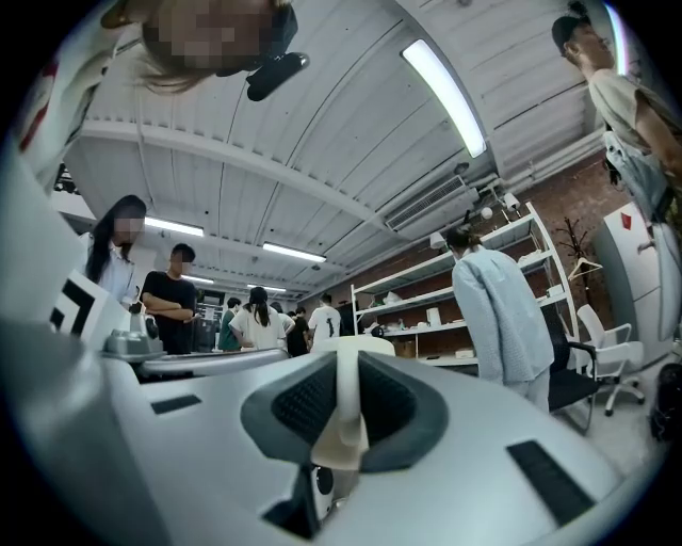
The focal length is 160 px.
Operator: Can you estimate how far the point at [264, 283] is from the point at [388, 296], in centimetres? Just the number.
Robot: 437.9
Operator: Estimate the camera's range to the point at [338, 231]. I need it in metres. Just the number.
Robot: 3.244
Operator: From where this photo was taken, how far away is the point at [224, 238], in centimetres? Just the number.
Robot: 306.1
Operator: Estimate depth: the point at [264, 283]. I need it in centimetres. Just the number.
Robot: 534.4
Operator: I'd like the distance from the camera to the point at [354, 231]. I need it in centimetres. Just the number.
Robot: 292.1
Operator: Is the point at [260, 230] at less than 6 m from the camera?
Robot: yes
